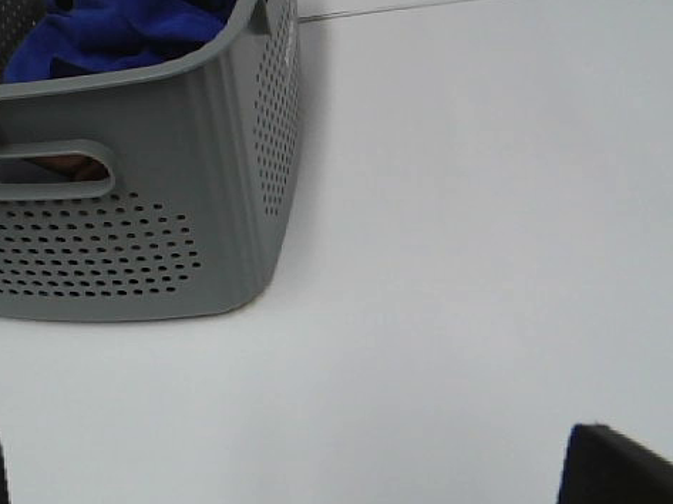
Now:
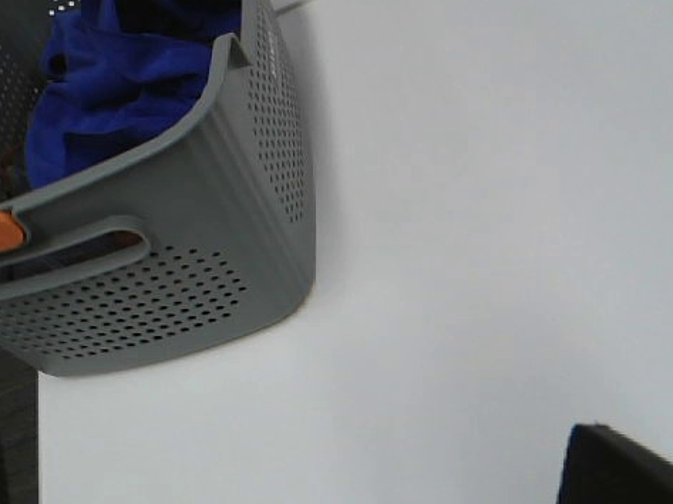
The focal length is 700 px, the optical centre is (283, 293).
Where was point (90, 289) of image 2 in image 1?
[34, 217]
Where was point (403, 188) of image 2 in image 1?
[382, 217]
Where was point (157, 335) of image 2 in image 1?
[90, 290]
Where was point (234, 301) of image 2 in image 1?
[183, 275]
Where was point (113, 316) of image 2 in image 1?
[49, 255]
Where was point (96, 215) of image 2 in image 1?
[65, 132]
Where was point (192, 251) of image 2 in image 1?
[157, 206]
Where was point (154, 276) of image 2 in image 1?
[107, 222]
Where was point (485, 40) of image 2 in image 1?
[494, 102]
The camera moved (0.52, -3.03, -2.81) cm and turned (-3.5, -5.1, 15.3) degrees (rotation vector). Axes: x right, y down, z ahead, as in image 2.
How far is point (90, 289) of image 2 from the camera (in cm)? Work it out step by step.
Match in image 1: (34, 217)
Lens distortion: small
Corrected for the turn = (34, 217) rotated by (3.5, 5.1, -15.3) degrees = (84, 236)
Parallax in y = 236 − 289 = -53 px
Pixels from centre = 236 − 293 = -57 px
Depth = (focal length × move down − pixels from centre × move ahead) ÷ parallax = (700 × (-3.03) − (-57) × (-2.81)) ÷ (-53) = (-2121 − 160.17) ÷ (-53) = -2281.17 ÷ (-53) = 43.0 cm
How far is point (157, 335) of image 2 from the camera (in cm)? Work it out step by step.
Match in image 1: (90, 290)
Lens distortion: small
Corrected for the turn = (90, 290) rotated by (3.5, 5.1, -15.3) degrees = (155, 290)
Parallax in y = 290 − 335 = -45 px
Pixels from centre = 290 − 293 = -3 px
Depth = (focal length × move down − pixels from centre × move ahead) ÷ parallax = (700 × (-3.03) − (-3) × (-2.81)) ÷ (-45) = (-2121 − 8.43) ÷ (-45) = -2129.43 ÷ (-45) = 47.3 cm
